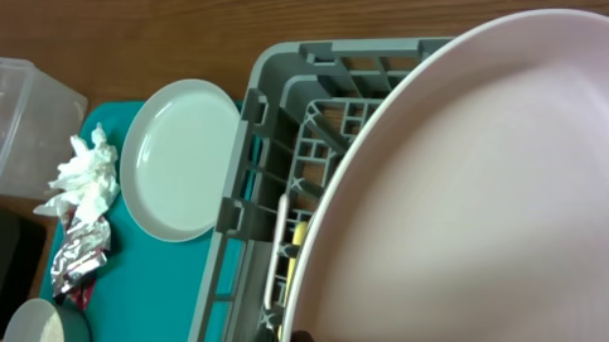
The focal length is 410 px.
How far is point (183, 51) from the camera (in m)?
0.54
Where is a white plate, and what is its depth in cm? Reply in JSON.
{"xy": [179, 139], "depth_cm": 49.7}
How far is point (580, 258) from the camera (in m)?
0.14
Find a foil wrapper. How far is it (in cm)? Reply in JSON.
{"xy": [78, 259], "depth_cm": 49.6}
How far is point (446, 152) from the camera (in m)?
0.13
